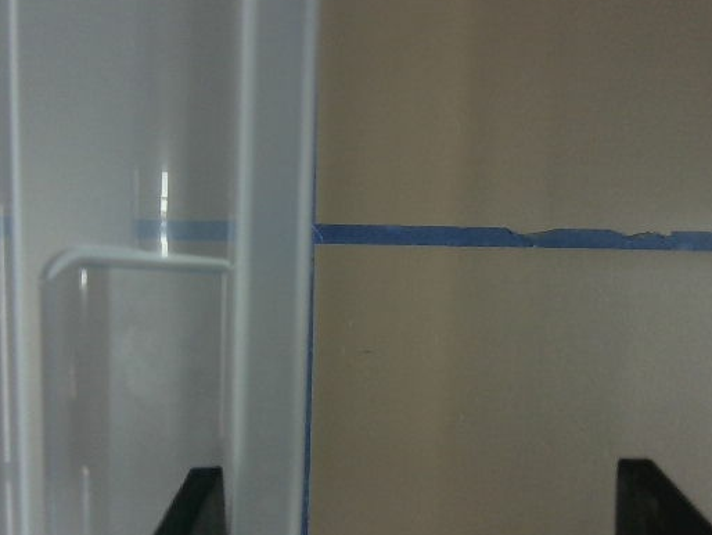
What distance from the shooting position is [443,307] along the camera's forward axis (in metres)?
0.328

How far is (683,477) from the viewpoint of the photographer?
13.71 inches

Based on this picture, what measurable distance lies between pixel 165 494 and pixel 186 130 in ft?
0.599

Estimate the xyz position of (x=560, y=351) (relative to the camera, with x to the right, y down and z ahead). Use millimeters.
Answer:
(107, 44, 334)

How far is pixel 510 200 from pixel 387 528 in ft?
0.611

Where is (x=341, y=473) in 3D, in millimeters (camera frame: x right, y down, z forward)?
(-8, 108, 342)

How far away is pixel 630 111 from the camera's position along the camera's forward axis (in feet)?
1.027

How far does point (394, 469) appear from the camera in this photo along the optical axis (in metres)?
0.343

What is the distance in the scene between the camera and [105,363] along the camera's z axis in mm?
322

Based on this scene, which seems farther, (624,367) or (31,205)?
(624,367)

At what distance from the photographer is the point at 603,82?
12.21 inches

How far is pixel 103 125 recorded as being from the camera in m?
0.308

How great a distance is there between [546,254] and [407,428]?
0.116 metres

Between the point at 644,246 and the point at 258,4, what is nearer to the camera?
the point at 258,4

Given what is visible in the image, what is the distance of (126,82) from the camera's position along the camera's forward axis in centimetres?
30.5

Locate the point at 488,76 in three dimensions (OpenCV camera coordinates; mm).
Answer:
(65, -93, 308)

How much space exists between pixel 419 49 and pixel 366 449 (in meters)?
0.206

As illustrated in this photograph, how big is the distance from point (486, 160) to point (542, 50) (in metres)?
0.059

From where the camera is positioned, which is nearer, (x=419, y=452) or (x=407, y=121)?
(x=407, y=121)

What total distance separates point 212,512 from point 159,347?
19.6cm

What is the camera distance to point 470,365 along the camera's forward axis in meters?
0.334
